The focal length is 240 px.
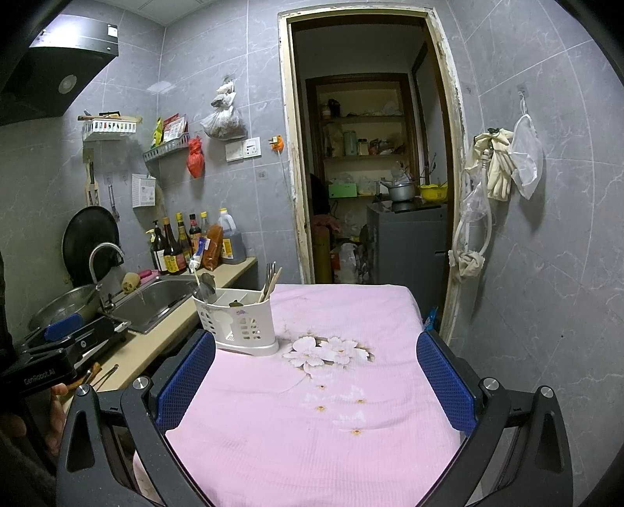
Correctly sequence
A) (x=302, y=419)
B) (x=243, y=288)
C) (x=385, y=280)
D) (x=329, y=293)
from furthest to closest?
1. (x=385, y=280)
2. (x=243, y=288)
3. (x=329, y=293)
4. (x=302, y=419)

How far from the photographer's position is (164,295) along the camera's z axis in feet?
3.06

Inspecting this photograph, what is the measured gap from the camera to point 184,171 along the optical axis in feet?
3.35

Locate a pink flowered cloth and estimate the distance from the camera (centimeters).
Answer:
(332, 390), 37.3 centimeters

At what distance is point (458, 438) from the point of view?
0.23 metres

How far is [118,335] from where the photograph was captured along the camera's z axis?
0.46 meters

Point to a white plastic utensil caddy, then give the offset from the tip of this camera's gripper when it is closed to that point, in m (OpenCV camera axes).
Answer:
(238,323), offset (-0.154, 0.086, 0.328)

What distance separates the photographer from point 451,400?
7.0 centimetres

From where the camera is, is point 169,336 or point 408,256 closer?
point 169,336

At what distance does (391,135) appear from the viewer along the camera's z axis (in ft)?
6.40

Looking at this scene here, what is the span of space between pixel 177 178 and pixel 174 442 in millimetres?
1174

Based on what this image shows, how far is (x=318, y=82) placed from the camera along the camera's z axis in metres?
1.77

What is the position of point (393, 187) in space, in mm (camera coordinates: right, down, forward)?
(548, -521, 1538)

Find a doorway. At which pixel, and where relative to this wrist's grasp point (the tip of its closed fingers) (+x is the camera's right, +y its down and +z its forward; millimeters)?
(371, 175), offset (541, -867, 1997)

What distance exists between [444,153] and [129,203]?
184.8 centimetres

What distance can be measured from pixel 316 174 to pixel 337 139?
41.2cm

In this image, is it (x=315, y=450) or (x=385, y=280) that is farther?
(x=385, y=280)

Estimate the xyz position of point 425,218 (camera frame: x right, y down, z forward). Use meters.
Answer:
(0.646, -0.258, 1.266)

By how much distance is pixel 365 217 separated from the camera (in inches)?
86.31

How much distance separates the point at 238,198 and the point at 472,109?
3.680 feet
